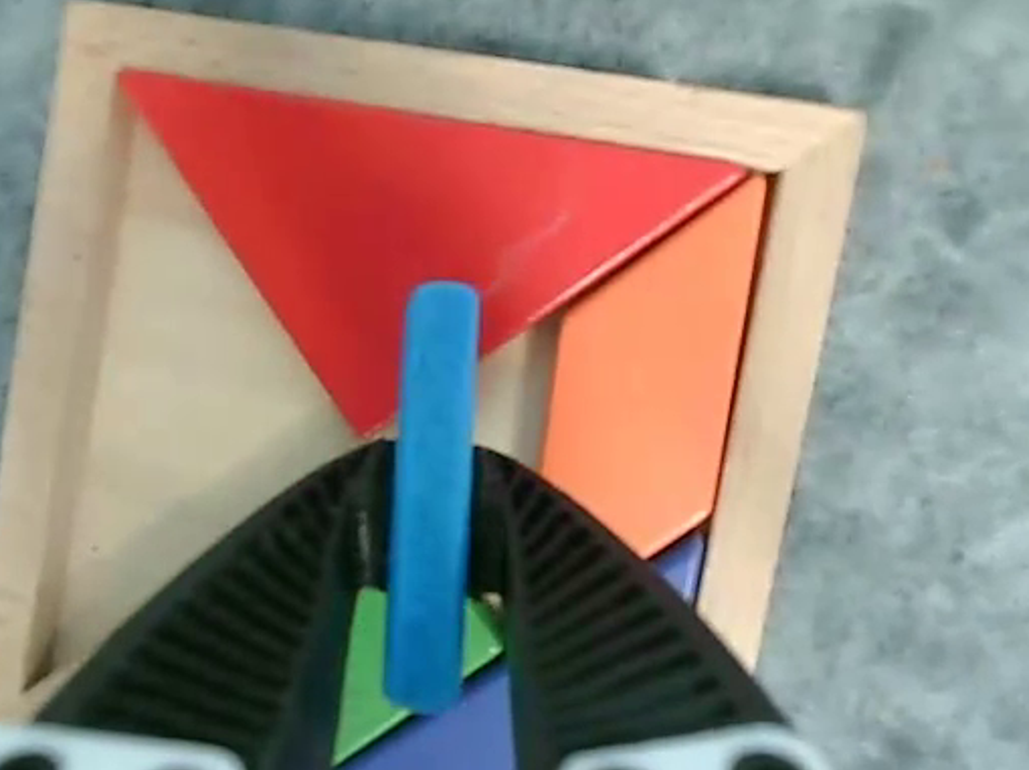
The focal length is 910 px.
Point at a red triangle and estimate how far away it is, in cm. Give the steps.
Pixel: (344, 205)
Edge pixels: (385, 421), (432, 117)
Apparent size = sqrt((432 - 385)**2 + (421 - 117)**2) = 308 px
Actual size ~ 4.6 cm
Depth = focal length * actual size / apparent size = 910 * 4.6 / 308 = 13.6 cm
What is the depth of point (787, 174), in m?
0.13
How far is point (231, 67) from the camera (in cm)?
13.9
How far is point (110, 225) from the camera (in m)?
0.15
